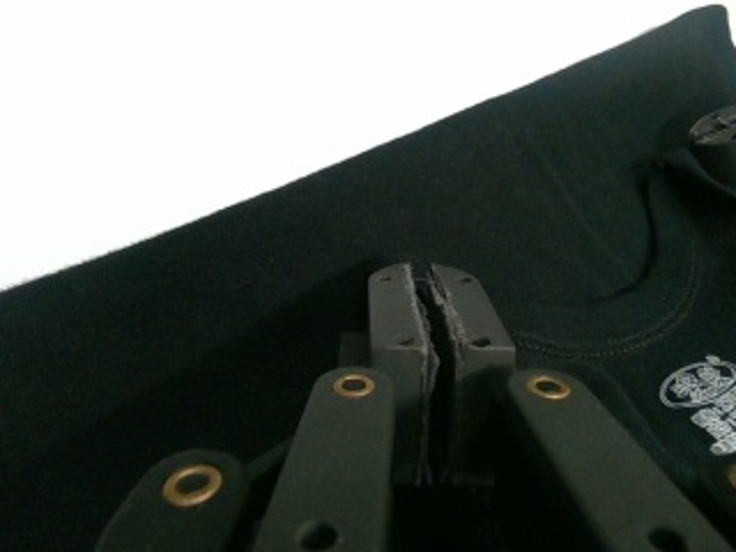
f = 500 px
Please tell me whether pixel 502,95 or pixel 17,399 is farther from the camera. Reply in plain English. It would be pixel 502,95.
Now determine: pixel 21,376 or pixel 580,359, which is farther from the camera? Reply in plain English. Pixel 580,359 is the more distant one.
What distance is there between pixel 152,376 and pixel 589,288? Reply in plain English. 0.125 metres or so.
